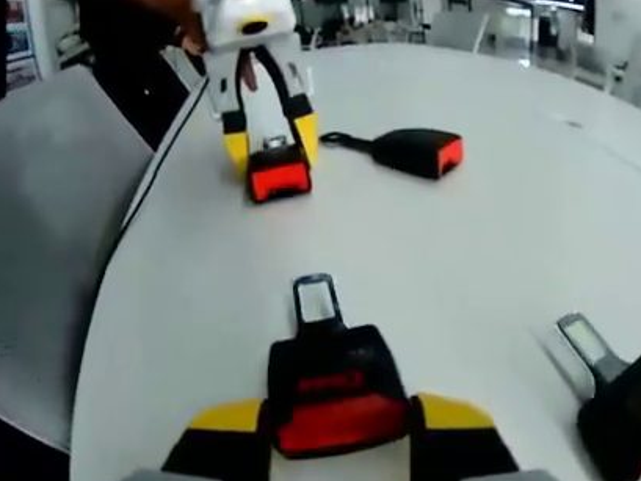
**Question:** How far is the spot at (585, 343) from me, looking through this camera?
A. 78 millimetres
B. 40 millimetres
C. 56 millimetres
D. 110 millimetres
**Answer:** D

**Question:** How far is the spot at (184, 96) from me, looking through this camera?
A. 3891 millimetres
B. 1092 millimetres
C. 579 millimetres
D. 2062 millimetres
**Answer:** B

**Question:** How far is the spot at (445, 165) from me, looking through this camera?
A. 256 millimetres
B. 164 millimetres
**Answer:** A

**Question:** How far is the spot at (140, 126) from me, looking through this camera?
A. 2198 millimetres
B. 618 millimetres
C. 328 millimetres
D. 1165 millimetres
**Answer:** D

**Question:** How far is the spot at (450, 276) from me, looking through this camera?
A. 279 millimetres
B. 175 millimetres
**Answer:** B

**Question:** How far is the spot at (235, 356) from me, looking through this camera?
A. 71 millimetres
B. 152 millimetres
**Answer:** B

